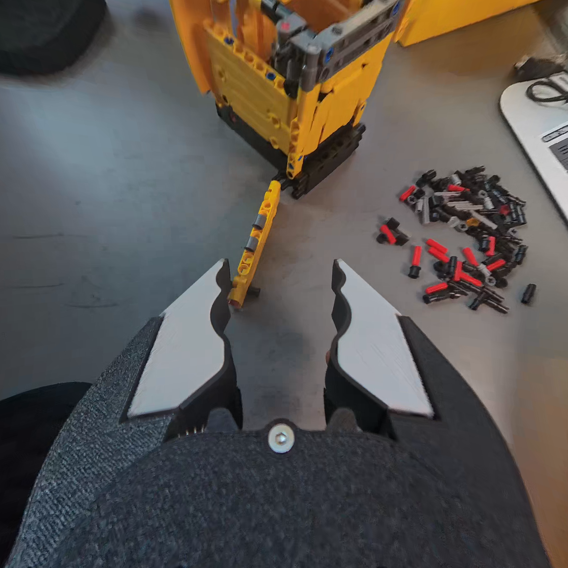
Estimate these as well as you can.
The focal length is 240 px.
depth from camera for the grey table seen at (92, 184)
No need to be exact.
The distance from the camera to the grey table seen at (92, 184) is 18 cm.
is the yellow brick model seen at (292, 92) further away than 30 cm from cam
(yes/no)
no
Distance, pixel (149, 188) to the long yellow beam seen at (256, 243)? No need to be exact.
The Euclidean distance from pixel (149, 188) to the long yellow beam seen at (256, 243) measures 11 cm.
